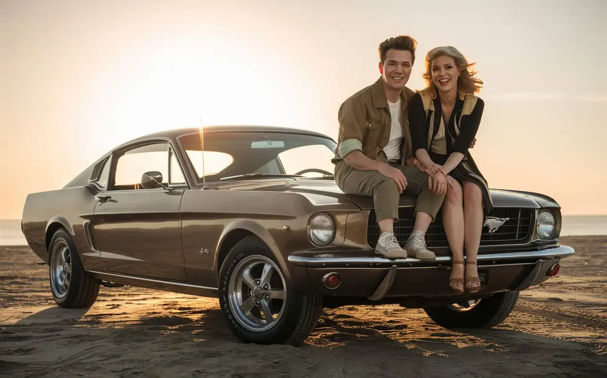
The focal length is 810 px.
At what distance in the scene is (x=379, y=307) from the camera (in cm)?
781

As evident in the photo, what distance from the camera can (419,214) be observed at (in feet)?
17.0

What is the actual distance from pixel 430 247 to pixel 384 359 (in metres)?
0.79

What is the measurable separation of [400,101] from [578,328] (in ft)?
8.06

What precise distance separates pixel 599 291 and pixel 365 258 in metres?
5.45

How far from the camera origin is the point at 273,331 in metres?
5.31

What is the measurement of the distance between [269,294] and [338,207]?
2.74 ft

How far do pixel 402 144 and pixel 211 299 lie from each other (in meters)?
3.67

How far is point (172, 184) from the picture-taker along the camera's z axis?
6566 mm

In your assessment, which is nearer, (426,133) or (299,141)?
(426,133)

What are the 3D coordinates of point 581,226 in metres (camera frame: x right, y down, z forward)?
(12.67, 1.72, 36.94)

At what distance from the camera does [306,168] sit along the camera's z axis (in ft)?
22.7

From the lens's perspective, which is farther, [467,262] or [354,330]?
[354,330]

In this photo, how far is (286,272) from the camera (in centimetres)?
516

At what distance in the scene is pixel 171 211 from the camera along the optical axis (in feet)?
20.7

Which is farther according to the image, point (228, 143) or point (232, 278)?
point (228, 143)

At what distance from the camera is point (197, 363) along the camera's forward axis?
4914 mm

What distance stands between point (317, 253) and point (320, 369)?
0.72 meters

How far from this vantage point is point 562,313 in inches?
294

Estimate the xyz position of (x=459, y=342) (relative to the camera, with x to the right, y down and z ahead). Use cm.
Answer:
(113, 111, 585)

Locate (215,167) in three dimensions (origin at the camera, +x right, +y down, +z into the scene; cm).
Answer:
(-70, -17, 645)
